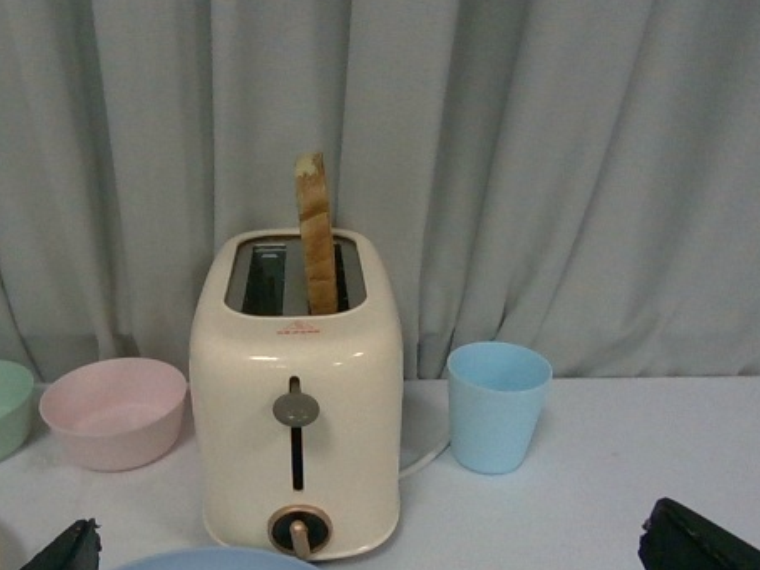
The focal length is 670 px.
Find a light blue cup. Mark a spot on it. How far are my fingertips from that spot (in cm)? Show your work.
Where the fingertips would meet: at (343, 523), depth ~ 10.0 cm
Light blue cup: at (511, 412), depth ~ 47.0 cm
Ahead = object depth - fingertip depth = 47.0 - 10.0 = 37.0 cm
Right of the fingertips ~ 14.8 cm
Down from the fingertips ~ 0.4 cm
Straight-line distance = sqrt(ahead**2 + right**2 + down**2) = sqrt(37.0**2 + 14.8**2 + 0.4**2) = 39.9 cm
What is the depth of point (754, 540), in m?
0.447
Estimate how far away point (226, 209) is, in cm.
51.8
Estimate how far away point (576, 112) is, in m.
0.471
